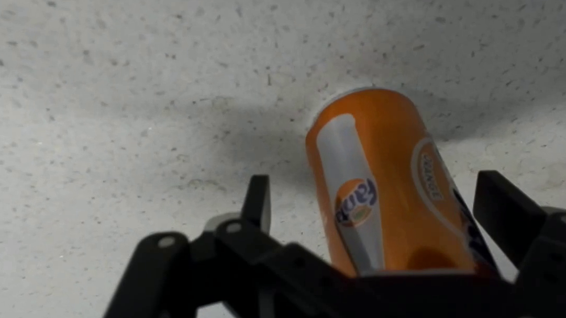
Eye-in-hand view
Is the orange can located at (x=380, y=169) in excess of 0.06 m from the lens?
Yes
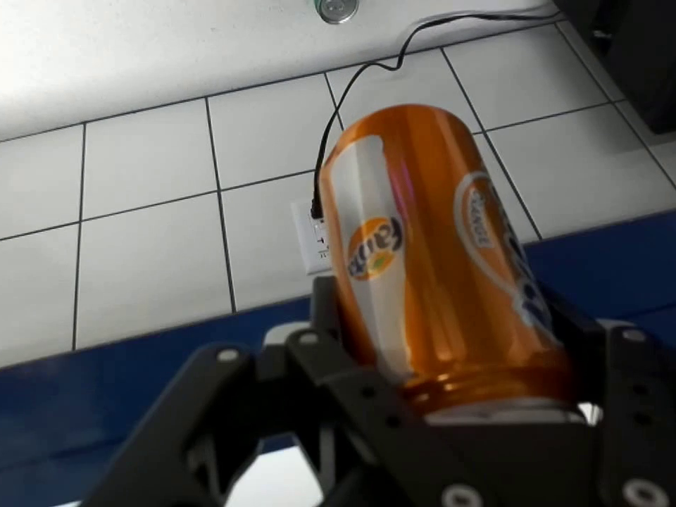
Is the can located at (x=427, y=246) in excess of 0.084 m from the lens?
Yes
